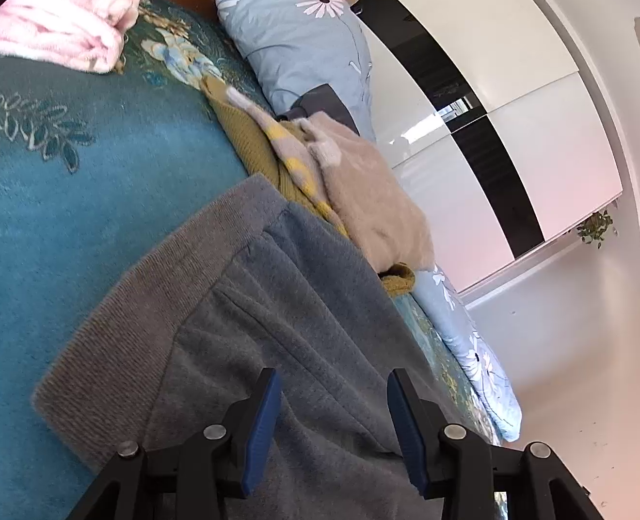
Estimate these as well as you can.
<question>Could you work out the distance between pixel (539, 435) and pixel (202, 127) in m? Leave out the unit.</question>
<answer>2.715</answer>
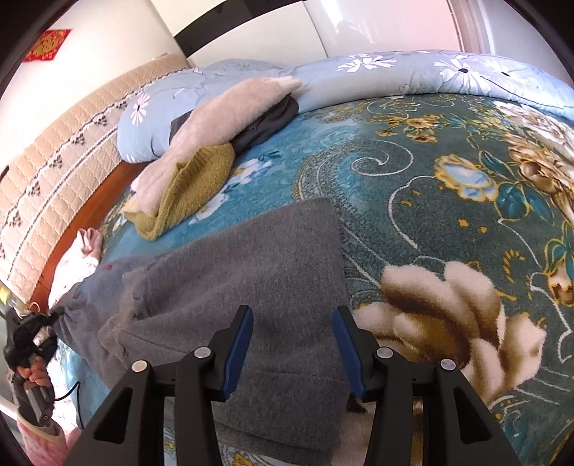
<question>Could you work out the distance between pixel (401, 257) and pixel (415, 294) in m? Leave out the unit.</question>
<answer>0.032</answer>
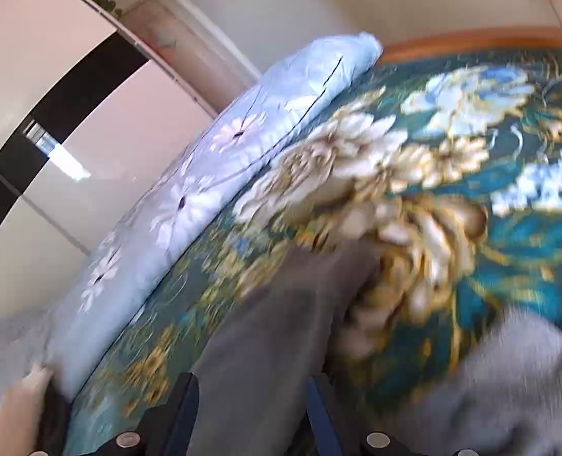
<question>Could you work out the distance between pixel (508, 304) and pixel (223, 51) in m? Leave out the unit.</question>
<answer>3.503</answer>
